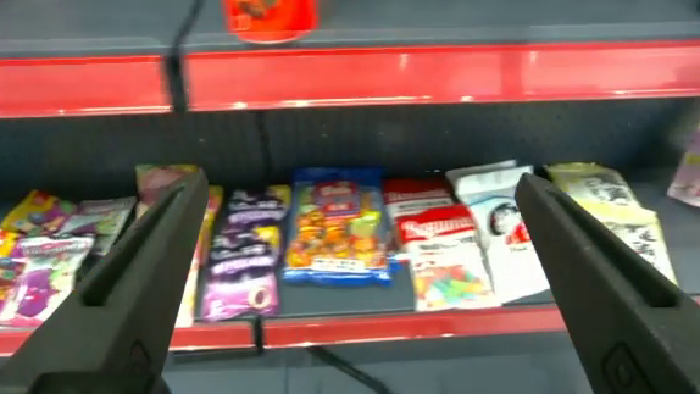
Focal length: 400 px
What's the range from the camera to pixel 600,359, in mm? 87 mm
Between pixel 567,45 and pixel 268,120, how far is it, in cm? 48.6 cm
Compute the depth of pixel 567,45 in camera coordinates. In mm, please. 292 mm
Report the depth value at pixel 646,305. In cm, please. 7.9 cm
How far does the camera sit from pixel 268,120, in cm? 67.9 cm
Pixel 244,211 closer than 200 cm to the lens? yes
